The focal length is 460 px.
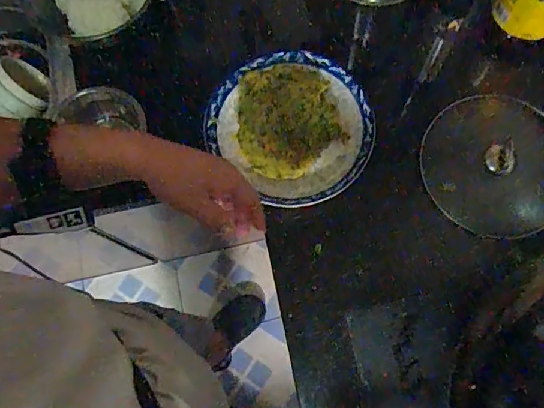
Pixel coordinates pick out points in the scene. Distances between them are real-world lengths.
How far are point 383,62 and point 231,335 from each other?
1.00 metres

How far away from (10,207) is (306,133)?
0.41 metres

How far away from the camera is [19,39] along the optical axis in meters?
0.85

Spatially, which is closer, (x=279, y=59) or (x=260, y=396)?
(x=279, y=59)

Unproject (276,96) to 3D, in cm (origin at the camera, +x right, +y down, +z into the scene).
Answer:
(0.7, -16.9, 72.3)

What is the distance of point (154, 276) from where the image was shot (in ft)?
4.77

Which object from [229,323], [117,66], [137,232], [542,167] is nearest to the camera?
[542,167]

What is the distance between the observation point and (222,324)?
1438mm

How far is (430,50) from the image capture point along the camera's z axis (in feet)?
2.19

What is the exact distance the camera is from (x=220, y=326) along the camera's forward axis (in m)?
1.44

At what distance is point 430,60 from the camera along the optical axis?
67.9cm

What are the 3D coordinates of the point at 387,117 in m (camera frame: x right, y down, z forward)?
(0.183, -0.137, 0.718)

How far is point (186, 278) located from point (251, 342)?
28.7 cm

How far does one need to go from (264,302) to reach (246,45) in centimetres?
80.5

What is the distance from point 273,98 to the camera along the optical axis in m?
0.72

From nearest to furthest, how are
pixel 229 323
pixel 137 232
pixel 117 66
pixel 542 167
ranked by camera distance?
pixel 542 167, pixel 117 66, pixel 137 232, pixel 229 323

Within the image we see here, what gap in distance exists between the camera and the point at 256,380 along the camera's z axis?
1.39 meters

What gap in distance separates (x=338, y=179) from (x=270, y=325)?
831mm

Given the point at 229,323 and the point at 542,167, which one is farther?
the point at 229,323

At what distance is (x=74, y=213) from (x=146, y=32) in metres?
0.49

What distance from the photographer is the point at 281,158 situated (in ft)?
2.34

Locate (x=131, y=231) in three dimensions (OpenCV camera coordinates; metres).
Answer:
(-0.390, 0.076, 1.308)

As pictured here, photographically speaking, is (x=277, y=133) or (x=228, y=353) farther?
(x=228, y=353)
